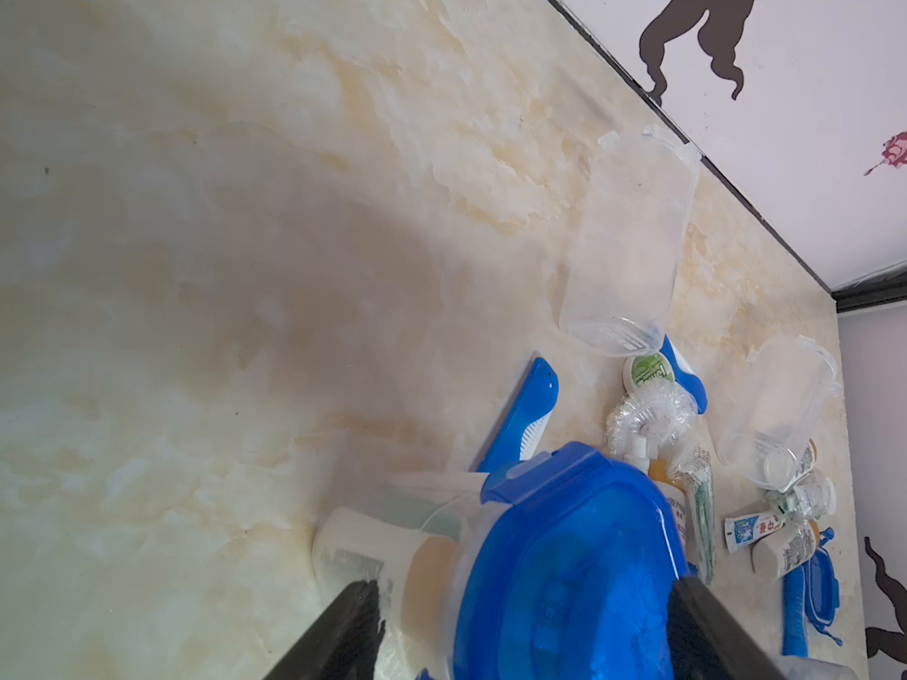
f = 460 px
Distance of the toothpaste tube @ 753,526 from the gripper fingertips? -> 43.7cm.
